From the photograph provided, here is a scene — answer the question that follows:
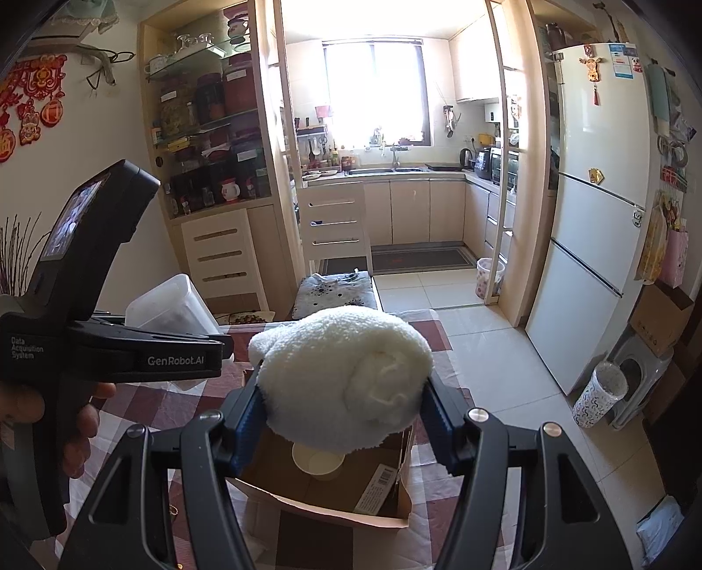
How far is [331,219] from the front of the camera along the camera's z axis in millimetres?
1360

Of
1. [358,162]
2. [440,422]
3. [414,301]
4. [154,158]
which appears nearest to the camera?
[440,422]

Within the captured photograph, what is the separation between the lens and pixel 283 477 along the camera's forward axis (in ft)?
1.10

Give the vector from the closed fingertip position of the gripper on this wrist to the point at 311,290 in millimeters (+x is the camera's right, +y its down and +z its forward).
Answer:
(-165, -49, 1224)

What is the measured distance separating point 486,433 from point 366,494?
0.31 meters

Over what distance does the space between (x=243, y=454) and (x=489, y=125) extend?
3.31 m

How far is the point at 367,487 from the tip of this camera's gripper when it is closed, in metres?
0.28

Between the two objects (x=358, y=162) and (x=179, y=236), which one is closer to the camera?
(x=179, y=236)

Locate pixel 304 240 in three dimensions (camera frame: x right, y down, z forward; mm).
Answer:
(-212, -278, 1416)

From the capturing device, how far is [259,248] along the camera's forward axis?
1236mm

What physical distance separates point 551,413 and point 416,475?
1.18 meters

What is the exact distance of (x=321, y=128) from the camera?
7.938ft

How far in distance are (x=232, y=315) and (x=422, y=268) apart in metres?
1.66

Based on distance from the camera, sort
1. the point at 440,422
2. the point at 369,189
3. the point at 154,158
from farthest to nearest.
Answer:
the point at 369,189 > the point at 154,158 > the point at 440,422

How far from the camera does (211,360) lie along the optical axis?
0.13m

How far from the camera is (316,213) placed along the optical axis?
135.3 centimetres

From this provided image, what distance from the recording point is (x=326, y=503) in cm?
29.5

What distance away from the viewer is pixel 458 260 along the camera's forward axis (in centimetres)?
235.7

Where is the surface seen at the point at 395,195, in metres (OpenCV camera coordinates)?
(0.466, -0.897, 2.341)

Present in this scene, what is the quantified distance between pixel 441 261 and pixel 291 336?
245.6 centimetres

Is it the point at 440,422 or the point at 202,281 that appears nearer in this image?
the point at 440,422

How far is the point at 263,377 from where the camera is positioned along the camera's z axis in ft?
0.32

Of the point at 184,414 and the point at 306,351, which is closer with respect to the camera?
the point at 306,351

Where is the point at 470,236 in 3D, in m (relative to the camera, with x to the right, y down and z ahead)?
(1.211, -0.544, 2.345)

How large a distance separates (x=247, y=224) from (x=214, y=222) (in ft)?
0.55

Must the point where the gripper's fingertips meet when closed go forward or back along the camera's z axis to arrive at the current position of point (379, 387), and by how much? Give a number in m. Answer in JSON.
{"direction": "back", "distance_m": 0.038}

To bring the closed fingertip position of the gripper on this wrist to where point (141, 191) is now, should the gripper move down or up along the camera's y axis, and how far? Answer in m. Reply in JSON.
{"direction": "up", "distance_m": 0.086}
